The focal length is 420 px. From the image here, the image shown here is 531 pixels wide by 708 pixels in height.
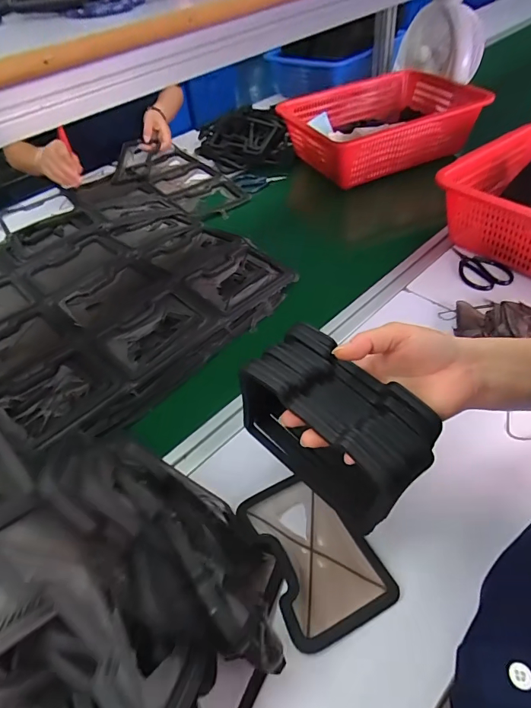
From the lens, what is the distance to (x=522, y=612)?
0.794 ft

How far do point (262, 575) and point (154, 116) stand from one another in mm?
1052

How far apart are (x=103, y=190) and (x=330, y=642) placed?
0.990 metres

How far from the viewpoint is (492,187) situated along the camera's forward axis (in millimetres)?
735

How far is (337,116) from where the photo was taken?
3.308 ft

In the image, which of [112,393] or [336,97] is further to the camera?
[336,97]

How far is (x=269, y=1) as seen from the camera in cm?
44.4

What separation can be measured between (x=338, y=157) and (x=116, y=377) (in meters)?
0.590

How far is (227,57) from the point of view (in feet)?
1.464

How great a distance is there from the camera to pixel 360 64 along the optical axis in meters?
1.177

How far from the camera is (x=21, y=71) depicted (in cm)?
32.2

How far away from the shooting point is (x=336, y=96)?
953 millimetres

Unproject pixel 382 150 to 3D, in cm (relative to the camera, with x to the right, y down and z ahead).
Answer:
(22.8, -39.8, 82.8)

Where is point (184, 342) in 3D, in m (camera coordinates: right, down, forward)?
(-0.114, -0.016, 0.597)

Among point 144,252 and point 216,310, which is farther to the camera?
point 144,252

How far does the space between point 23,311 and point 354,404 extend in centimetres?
54.7

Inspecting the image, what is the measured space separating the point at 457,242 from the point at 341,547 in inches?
21.25

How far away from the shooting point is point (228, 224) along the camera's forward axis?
870 mm

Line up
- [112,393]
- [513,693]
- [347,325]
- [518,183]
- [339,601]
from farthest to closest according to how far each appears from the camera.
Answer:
[518,183], [347,325], [112,393], [339,601], [513,693]

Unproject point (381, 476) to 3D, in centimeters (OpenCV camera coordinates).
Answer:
(7.8, 8.2, 28.4)

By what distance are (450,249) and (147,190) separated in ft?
2.153

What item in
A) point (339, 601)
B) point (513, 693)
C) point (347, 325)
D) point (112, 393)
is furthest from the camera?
point (347, 325)

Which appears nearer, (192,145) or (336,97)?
(336,97)
